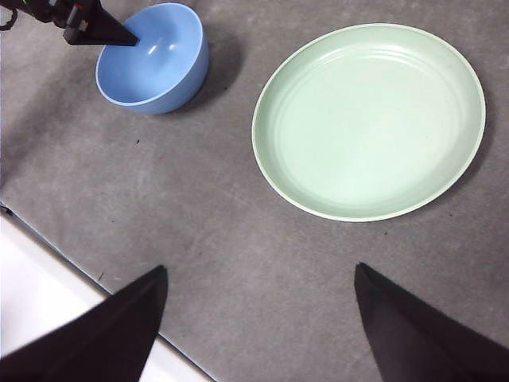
1. If the image centre were the origin and the x-axis pointed right, would the plate @ (x=371, y=119)'s x value be negative or positive?
Positive
2. If you covered the half of the photo that does show the part of the plate @ (x=371, y=119), which half would stay visible, right or left?
Left
